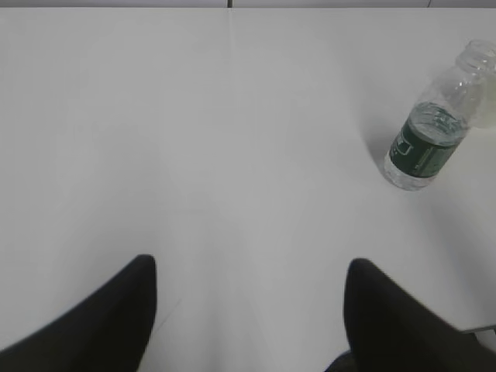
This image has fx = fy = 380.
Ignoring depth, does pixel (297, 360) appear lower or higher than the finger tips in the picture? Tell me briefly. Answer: Pixel (297, 360) is lower in the picture.
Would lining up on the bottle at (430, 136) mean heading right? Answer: Yes
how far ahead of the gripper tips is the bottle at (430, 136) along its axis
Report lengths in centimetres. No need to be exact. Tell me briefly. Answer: The approach depth from the fingertips to the bottle at (430, 136) is about 27cm.
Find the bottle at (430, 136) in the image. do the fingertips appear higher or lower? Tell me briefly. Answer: The fingertips are lower in the image.
